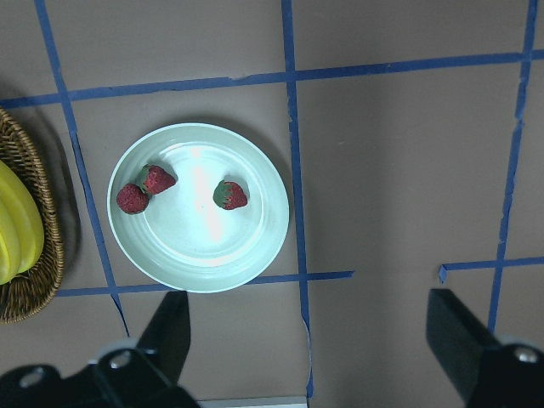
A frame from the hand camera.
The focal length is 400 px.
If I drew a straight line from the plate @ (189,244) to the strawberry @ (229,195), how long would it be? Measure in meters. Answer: Straight line: 0.090 m.
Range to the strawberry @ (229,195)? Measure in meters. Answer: It's 0.417 m away.
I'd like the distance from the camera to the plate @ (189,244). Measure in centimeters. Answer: Around 46.5 cm.
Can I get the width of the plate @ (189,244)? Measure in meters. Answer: Around 0.196 m across.
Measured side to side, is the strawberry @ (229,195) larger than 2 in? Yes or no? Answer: No
